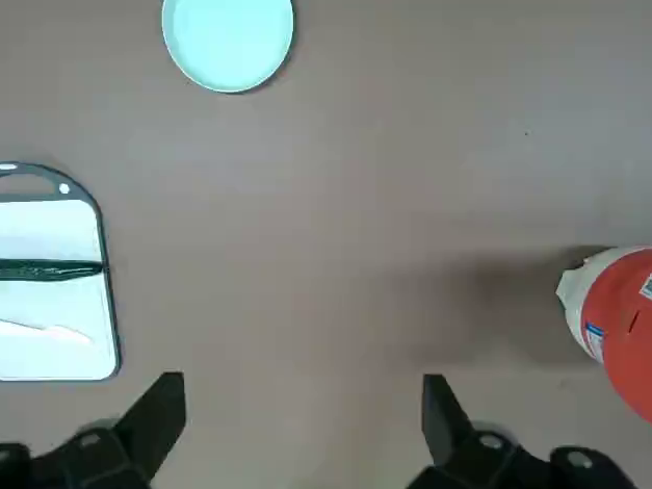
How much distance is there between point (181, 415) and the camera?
14.5 centimetres

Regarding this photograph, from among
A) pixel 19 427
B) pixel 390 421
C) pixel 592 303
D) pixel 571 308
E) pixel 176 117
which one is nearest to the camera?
pixel 592 303

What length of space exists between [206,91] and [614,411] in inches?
32.18

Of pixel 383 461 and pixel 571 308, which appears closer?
pixel 571 308

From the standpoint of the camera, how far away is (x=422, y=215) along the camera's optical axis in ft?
2.009

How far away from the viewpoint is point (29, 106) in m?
0.623

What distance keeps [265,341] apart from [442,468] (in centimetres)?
60.4

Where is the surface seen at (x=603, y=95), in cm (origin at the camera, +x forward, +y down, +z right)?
(56.8, -21.2, 39.4)

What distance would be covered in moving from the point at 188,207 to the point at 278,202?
0.142 metres

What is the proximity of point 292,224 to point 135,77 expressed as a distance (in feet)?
1.058

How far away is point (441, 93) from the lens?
1.909 feet

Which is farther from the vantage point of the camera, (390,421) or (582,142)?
(390,421)

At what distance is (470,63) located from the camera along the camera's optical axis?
1.881ft

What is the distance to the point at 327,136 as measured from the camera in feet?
1.976

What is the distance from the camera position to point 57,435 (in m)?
0.717

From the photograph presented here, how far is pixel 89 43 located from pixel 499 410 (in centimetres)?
86.1

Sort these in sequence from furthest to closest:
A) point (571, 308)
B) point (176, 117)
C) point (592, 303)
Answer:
point (176, 117) > point (571, 308) > point (592, 303)

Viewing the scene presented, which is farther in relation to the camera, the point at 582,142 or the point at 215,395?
the point at 215,395

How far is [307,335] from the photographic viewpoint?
0.656 m

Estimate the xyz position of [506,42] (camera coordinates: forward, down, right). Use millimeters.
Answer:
(565, -285, 255)

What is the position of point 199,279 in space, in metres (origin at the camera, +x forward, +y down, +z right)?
(0.652, 0.056, -0.205)

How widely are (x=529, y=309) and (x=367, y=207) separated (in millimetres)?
300

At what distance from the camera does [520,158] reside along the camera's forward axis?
1.935 ft
